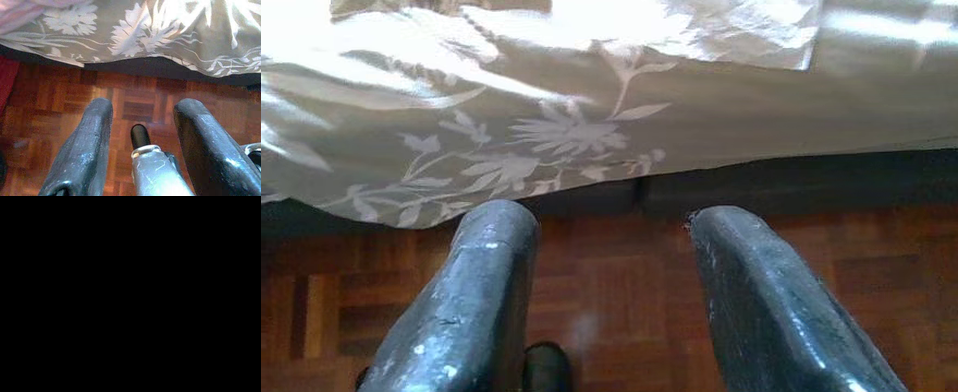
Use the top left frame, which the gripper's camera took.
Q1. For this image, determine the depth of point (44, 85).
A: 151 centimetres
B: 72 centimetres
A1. B

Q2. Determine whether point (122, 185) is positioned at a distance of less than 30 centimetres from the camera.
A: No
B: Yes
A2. A

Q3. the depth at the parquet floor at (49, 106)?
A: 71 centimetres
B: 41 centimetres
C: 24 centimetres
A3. A

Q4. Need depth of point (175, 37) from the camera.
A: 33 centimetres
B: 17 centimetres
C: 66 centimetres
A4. A

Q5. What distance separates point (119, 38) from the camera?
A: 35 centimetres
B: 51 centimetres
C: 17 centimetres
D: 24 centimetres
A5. A

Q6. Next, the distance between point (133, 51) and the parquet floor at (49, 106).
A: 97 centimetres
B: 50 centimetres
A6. B

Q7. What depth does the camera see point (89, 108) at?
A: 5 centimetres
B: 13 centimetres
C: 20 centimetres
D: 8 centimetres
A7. D

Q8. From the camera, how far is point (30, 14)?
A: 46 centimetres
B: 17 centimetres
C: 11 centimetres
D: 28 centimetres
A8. D

